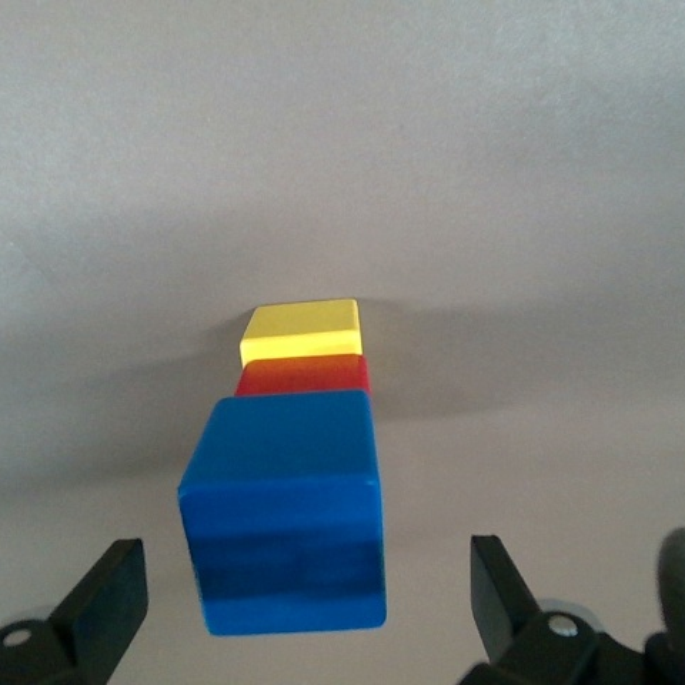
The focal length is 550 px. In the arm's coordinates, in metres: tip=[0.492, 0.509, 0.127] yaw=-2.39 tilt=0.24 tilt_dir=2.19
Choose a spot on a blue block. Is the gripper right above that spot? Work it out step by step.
Blue block: at (287, 514)
Where the gripper would land: (308, 545)
Offset right in the image ≈ -0.003 m
Offset up in the image ≈ 0.026 m
Image right, in the arm's axes = (cos(yaw), sin(yaw)) = (cos(-2.39), sin(-2.39)) = (-0.731, -0.683)
Image up, in the arm's axes = (-sin(yaw), cos(yaw)) = (0.683, -0.731)
Move = offset right × image right + offset up × image up = -0.003 × (-0.731, -0.683) + 0.026 × (0.683, -0.731) = (0.020, -0.017) m
New position = tip + move = (0.492, 0.509) + (0.020, -0.017) = (0.512, 0.492) m
Length of the move = √(0.020² + (-0.017)²) = 0.026 m
Lined up (within 0.02 m)? 0.026 ≥ 0.02, so no
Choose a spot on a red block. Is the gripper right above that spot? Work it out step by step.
Red block: at (303, 377)
Where the gripper would land: (308, 545)
Offset right in the image ≈ -0.006 m
Offset up in the image ≈ 0.029 m
Image right, in the arm's axes = (cos(yaw), sin(yaw)) = (cos(-2.39), sin(-2.39)) = (-0.731, -0.683)
Image up, in the arm's axes = (-sin(yaw), cos(yaw)) = (0.683, -0.731)
Move = offset right × image right + offset up × image up = -0.006 × (-0.731, -0.683) + 0.029 × (0.683, -0.731) = (0.024, -0.017) m
New position = tip + move = (0.492, 0.509) + (0.024, -0.017) = (0.516, 0.492) m
Length of the move = √(0.024² + (-0.017)²) = 0.029 m
Lined up (within 0.02 m)? 0.029 ≥ 0.02, so no
